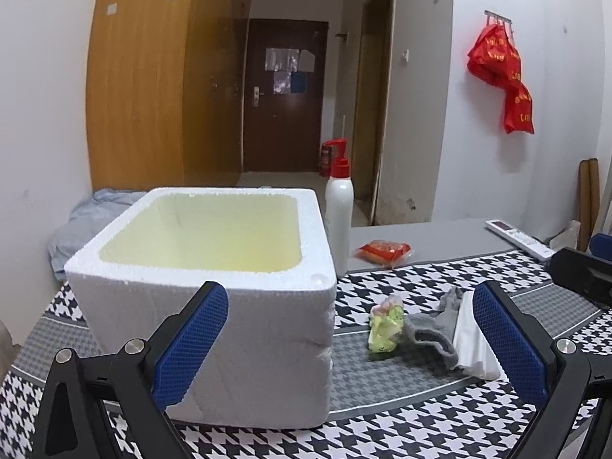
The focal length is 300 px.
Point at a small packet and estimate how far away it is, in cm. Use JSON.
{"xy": [383, 253], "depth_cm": 47.6}
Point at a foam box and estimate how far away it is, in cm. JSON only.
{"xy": [260, 242], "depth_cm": 29.8}
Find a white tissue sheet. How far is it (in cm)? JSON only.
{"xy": [477, 359], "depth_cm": 24.7}
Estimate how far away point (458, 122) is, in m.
1.42
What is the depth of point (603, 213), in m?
1.07
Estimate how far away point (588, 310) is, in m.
0.34
